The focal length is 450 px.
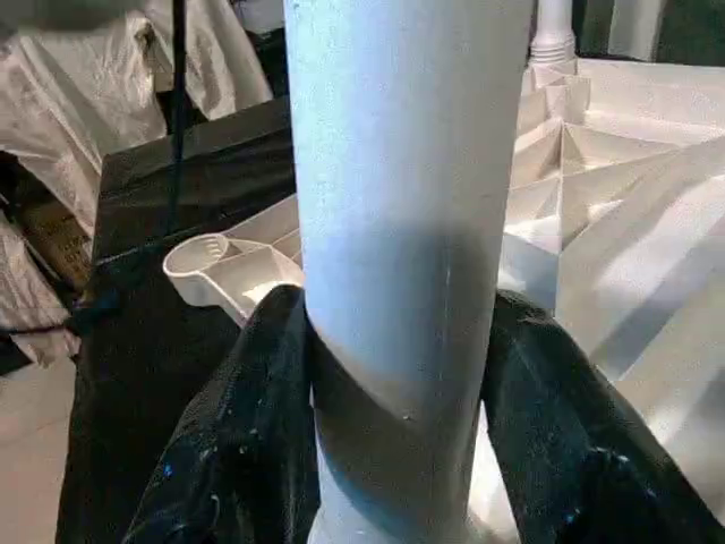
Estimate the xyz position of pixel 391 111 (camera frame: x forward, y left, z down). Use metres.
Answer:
(0.064, -0.004, -0.024)

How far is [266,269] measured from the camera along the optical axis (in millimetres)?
341

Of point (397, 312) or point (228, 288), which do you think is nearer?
point (397, 312)

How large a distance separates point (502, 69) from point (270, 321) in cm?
5.6

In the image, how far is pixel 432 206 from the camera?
0.229 feet

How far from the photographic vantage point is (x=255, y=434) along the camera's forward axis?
0.197 ft

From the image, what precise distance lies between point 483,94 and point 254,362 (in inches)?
2.11

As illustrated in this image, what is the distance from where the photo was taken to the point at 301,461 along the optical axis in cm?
8.0

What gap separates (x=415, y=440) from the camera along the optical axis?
9.0 centimetres

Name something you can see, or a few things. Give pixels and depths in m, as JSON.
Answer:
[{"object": "tube", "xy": [395, 169], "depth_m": 0.067}]

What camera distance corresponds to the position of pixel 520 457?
0.263 ft

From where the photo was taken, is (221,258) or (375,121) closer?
(375,121)

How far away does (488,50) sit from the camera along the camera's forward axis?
0.203 feet

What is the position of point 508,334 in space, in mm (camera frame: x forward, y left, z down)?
(86, -28, 11)

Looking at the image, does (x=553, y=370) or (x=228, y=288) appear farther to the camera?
(x=228, y=288)

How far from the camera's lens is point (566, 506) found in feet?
0.217

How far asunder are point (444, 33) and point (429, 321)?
0.146 feet
